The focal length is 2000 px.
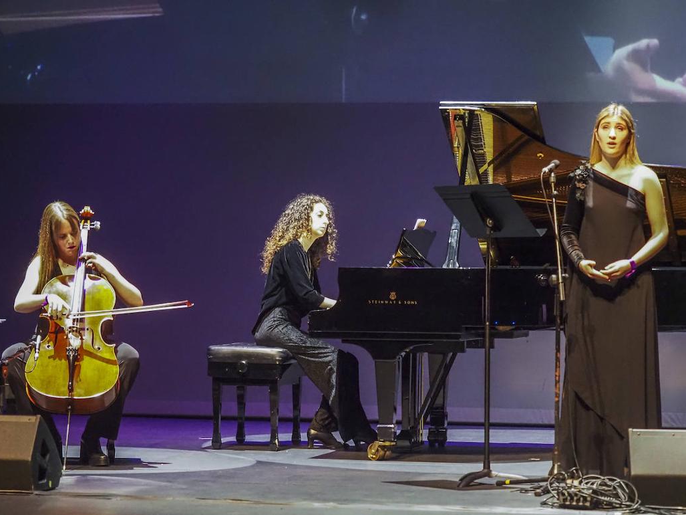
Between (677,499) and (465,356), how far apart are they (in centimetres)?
715

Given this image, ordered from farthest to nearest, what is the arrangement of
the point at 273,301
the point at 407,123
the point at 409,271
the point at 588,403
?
1. the point at 407,123
2. the point at 273,301
3. the point at 409,271
4. the point at 588,403

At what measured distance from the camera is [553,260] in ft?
32.1

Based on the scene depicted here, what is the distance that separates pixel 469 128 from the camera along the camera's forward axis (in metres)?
8.63

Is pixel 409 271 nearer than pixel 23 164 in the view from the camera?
Yes

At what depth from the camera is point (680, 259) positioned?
9683mm

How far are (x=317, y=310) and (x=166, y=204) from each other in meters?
4.35

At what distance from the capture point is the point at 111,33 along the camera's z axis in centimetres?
1379

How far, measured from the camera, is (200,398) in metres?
14.2

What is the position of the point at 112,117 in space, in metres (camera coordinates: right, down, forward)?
(-1.66, -1.01, 14.38)

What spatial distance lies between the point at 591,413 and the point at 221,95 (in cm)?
691

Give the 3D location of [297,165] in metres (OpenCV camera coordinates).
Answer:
(-0.32, -0.64, 14.01)

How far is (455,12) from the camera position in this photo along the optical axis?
13033 millimetres

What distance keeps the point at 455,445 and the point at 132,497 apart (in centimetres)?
414

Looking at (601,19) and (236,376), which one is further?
(601,19)

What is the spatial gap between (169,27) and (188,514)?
7.48 m

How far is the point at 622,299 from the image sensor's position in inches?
287

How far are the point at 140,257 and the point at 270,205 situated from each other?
105cm

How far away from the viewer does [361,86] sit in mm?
13500

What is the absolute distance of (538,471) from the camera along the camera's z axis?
8978 millimetres

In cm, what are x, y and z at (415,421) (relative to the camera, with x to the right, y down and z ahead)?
(39, 87, 1059)

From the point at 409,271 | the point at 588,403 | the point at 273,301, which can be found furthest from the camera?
the point at 273,301
